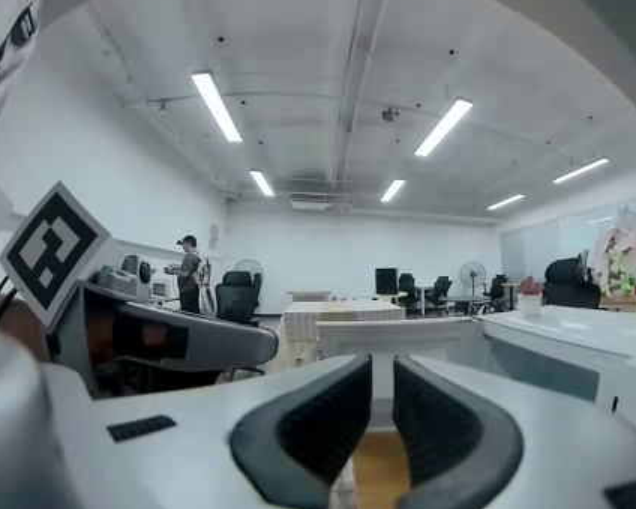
In the depth comparison of the spot at (401, 173) and the spot at (455, 331), the closer one is the spot at (455, 331).
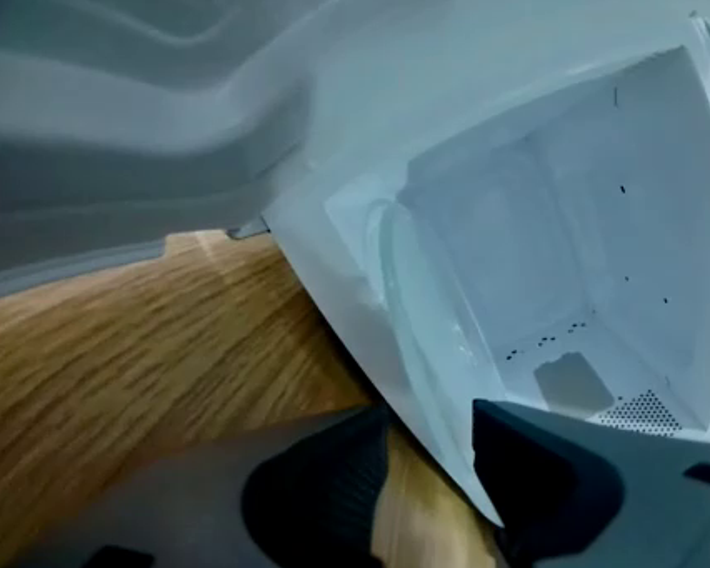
In the depth comparison of the spot at (272, 400) and the spot at (577, 473), the closer one is the spot at (577, 473).
